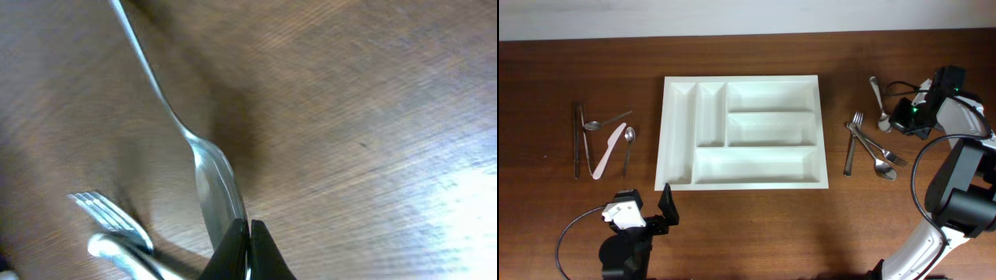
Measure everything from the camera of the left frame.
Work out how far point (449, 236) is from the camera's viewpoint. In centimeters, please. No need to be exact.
11 centimeters.
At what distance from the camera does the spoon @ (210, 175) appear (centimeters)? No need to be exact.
13 centimeters.
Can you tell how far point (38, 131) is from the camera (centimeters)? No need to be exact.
16 centimeters.
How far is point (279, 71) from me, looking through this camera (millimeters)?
110 millimeters.
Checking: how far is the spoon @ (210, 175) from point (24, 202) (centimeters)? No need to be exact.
15 centimeters.
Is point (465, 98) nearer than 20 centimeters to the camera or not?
Yes.
